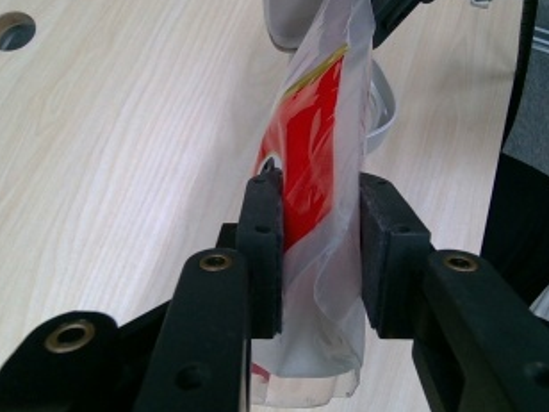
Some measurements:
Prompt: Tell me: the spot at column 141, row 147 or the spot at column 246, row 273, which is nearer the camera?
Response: spot at column 246, row 273

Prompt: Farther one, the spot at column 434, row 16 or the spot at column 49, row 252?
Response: spot at column 434, row 16

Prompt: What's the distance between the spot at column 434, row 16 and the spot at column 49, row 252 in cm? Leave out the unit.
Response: 45.5

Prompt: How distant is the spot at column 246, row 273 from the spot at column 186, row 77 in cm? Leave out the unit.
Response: 36.1

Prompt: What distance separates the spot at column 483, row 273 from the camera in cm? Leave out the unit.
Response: 7.2

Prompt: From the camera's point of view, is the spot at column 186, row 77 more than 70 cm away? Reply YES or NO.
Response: NO.

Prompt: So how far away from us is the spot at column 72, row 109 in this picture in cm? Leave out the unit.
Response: 38.6

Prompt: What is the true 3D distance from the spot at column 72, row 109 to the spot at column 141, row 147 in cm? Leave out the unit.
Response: 8.2

